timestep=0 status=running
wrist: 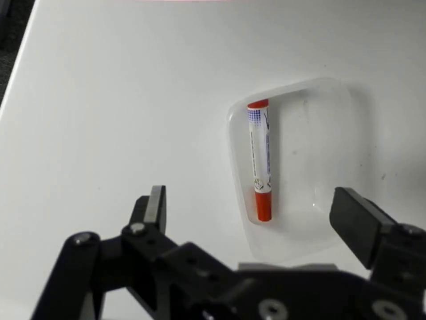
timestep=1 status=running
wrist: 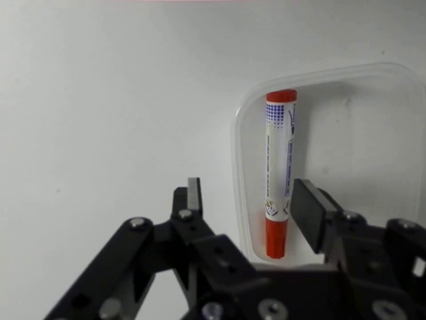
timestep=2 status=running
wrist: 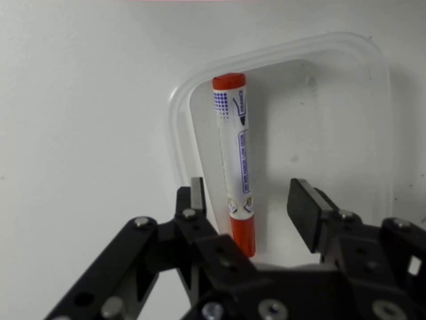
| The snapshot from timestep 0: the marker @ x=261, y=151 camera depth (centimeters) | 32.1 |
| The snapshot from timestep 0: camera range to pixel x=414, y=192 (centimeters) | 37.5 |
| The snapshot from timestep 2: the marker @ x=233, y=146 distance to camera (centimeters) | 19.8 |
